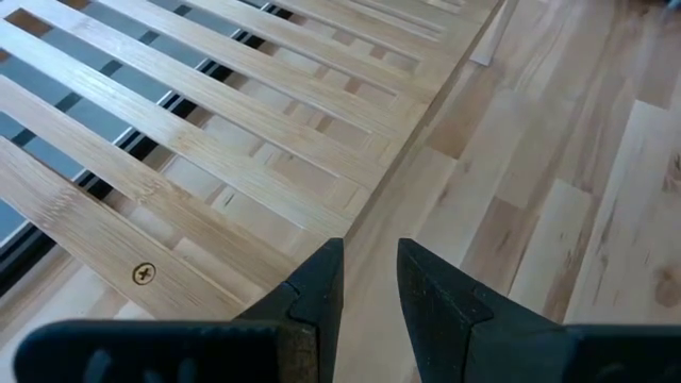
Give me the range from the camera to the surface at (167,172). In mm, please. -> approx. 346 mm
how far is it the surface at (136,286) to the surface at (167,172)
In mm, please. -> approx. 250 mm
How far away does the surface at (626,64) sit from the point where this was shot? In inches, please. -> approx. 15.8 in
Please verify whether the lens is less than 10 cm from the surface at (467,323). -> yes
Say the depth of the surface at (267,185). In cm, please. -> approx. 14.1 cm
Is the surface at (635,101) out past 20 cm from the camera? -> yes
